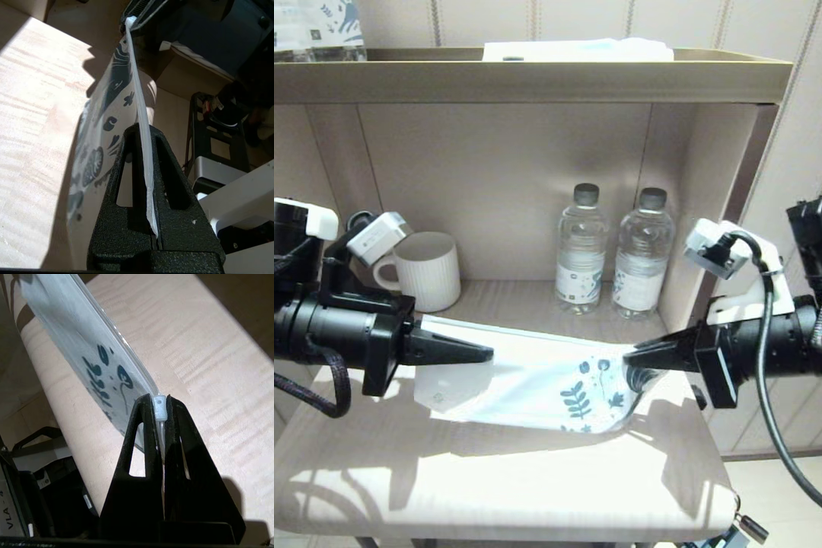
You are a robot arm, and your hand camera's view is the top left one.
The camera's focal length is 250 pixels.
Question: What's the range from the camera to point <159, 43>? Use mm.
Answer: ~1359 millimeters.

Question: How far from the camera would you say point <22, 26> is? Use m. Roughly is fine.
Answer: ~0.31 meters.

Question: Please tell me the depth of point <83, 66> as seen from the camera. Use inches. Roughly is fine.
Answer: ~13 inches.

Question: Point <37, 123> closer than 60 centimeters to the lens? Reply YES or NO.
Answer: YES.

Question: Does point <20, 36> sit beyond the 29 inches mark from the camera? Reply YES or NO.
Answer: NO.

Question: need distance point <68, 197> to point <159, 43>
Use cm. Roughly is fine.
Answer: ~129 centimeters.

